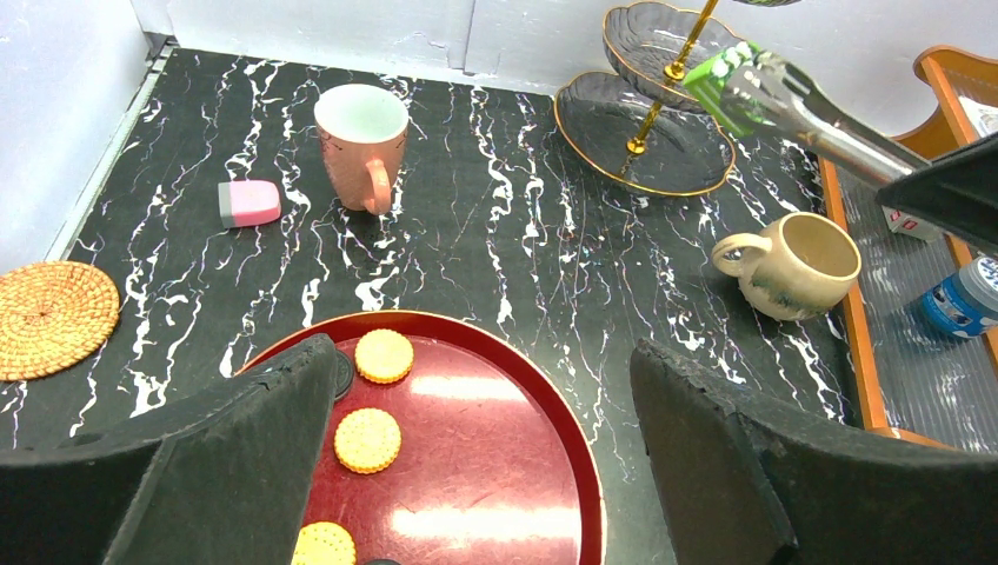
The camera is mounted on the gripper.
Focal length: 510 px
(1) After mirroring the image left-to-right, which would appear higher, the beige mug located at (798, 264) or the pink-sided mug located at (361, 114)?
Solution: the pink-sided mug
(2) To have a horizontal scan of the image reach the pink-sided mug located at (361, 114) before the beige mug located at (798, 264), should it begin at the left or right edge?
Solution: left
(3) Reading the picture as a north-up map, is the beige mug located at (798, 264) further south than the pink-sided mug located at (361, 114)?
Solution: yes
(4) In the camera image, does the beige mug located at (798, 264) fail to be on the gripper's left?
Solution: yes
